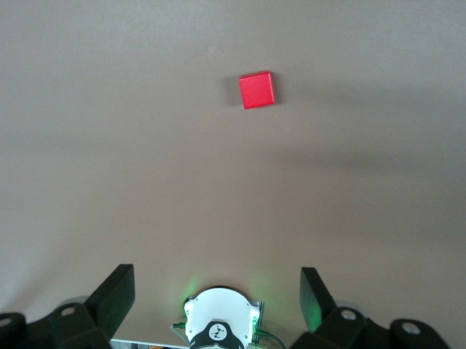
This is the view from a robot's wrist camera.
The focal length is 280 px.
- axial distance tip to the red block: 29.4 cm
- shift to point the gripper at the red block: 4.3 cm to the right, then 17.9 cm up
